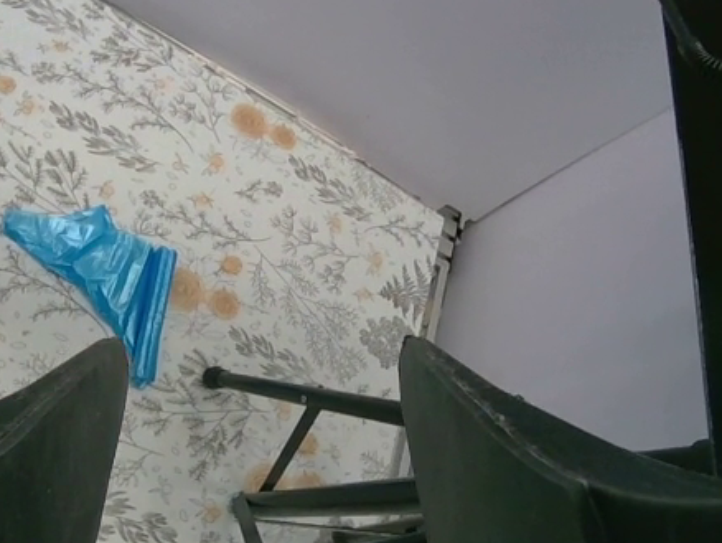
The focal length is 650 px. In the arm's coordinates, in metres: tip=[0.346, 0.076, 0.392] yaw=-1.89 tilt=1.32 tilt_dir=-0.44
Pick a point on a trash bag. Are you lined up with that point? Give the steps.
Trash bag: pixel (122, 273)
Where the gripper would land, going straight down: (37, 489)
Offset right in the image ≈ 0.041 m
Offset up in the image ≈ 0.168 m
Image right, in the arm's axes = (cos(yaw), sin(yaw)) = (cos(-1.89), sin(-1.89)) = (-0.314, -0.949)
Image up, in the arm's axes = (-sin(yaw), cos(yaw)) = (0.949, -0.314)
Move = offset right · image right + offset up · image up = 0.041 · (-0.314, -0.949) + 0.168 · (0.949, -0.314) = (0.147, -0.092) m
New position = tip + move = (0.346, 0.076) + (0.147, -0.092) = (0.493, -0.016) m
Length of the move = √(0.147² + (-0.092)²) = 0.173 m
Lined up (within 0.02 m)? 0.173 ≥ 0.02, so no
